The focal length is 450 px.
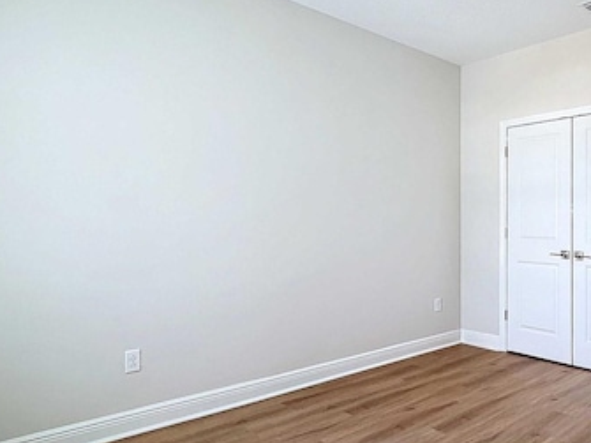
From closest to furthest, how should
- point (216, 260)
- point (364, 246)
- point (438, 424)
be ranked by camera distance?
point (438, 424) < point (216, 260) < point (364, 246)

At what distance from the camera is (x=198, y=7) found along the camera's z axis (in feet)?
10.3

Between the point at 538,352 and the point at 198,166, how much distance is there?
3201 millimetres

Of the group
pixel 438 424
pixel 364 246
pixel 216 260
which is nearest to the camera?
pixel 438 424

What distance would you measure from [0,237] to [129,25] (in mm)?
1333

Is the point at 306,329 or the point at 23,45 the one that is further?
the point at 306,329

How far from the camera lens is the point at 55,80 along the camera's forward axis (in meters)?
2.74

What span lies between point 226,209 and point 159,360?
1007mm

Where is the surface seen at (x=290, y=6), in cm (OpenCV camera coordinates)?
(0, -158, 346)

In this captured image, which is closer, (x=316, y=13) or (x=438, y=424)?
(x=438, y=424)

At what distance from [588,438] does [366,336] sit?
187cm

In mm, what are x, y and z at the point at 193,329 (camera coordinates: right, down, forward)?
(-591, 678, 3064)

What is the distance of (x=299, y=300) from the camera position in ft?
11.3

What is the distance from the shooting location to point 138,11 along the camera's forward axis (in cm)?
296

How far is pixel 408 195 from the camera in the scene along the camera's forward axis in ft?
13.3

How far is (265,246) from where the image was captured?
10.9 ft

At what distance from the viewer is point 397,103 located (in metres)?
4.01

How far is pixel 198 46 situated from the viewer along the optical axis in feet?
10.2

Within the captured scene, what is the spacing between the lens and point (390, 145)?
3.96 metres

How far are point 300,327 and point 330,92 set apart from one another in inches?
72.0

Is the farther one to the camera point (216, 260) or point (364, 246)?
point (364, 246)

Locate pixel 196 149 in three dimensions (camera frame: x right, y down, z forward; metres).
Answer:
(-0.57, -0.45, 3.11)

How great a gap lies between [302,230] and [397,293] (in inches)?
45.0
